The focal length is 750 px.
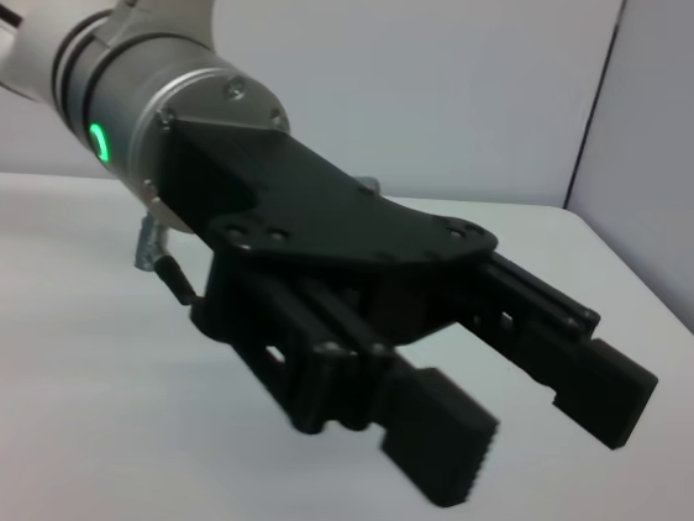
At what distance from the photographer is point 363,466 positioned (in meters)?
0.39

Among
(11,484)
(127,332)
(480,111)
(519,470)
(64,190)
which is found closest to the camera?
(11,484)

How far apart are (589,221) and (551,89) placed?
13.8cm

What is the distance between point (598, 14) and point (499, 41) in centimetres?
9.5

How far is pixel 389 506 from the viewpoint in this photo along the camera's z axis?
14.57 inches

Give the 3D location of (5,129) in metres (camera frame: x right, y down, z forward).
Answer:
(-0.300, -0.116, 0.671)

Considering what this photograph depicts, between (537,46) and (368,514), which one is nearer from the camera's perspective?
(368,514)

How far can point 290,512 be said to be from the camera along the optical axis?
1.180 feet

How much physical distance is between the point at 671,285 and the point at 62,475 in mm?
498

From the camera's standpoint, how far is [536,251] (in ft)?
2.12

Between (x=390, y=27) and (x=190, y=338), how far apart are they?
0.35 metres

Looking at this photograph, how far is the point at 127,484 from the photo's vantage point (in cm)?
36.3

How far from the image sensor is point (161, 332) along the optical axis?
0.47 m

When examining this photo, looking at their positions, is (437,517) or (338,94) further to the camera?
(338,94)

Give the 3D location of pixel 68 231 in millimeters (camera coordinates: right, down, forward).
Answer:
(-211, -22, 576)

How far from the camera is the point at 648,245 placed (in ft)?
2.17

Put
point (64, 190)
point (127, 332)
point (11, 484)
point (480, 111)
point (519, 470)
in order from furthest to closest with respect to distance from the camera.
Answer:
point (480, 111) → point (64, 190) → point (127, 332) → point (519, 470) → point (11, 484)

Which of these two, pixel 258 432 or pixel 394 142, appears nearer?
pixel 258 432

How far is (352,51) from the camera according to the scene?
2.229ft

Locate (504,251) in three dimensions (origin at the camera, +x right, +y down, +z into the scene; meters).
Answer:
(0.135, -0.008, 0.638)

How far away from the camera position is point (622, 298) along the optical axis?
58.9 cm

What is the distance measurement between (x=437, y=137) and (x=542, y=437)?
0.38 metres
